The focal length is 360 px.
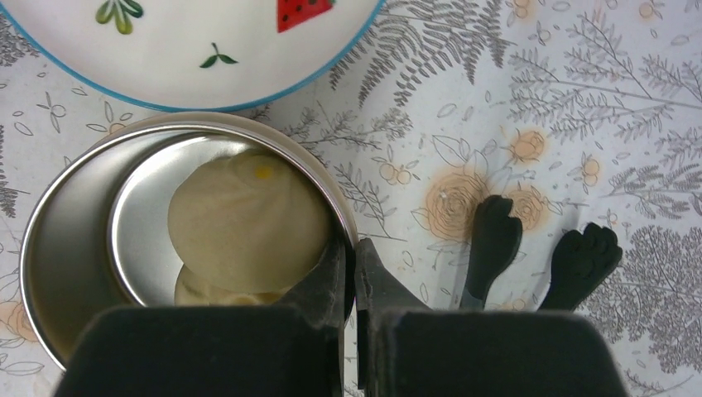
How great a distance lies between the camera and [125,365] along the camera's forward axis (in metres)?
0.030

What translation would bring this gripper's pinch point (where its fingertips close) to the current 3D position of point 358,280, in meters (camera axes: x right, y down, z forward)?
(0.002, 0.003, -0.050)

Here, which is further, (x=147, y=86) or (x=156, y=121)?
(x=147, y=86)

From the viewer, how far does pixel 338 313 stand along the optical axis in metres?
0.073

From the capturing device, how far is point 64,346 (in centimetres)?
12.9

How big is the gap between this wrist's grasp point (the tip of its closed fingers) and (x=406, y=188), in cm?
7.5

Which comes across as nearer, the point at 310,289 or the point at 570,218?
the point at 310,289

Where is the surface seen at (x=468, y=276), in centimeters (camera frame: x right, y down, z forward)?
(6.6, 4.3, 20.6)

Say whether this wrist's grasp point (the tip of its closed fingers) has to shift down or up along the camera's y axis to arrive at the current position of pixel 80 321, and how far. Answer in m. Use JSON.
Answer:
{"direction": "down", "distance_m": 0.028}

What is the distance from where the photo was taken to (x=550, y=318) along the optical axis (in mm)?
33

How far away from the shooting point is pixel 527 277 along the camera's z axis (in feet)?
0.744

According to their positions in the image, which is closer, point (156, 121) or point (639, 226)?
point (156, 121)

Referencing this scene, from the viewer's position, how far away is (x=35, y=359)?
20.5cm

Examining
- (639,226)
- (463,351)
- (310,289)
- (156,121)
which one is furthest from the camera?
(639,226)

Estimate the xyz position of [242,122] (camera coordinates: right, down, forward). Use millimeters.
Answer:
(-38, -27, 121)

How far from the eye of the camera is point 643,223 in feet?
0.753

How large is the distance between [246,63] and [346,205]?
109 mm

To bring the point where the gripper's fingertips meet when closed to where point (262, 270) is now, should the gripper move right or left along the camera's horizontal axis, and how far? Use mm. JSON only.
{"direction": "left", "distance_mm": 31}

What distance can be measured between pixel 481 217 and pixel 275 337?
18.6 centimetres

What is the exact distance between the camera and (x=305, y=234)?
0.126 metres

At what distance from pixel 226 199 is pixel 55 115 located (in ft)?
0.468

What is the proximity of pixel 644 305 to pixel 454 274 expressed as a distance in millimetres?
136

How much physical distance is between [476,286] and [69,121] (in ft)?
0.782

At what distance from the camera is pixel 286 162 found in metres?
0.128

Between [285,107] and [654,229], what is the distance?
247 millimetres

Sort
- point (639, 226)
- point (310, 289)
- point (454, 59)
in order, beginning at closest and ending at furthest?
point (310, 289) < point (454, 59) < point (639, 226)

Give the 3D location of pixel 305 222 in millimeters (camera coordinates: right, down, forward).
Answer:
(-17, 7, 126)
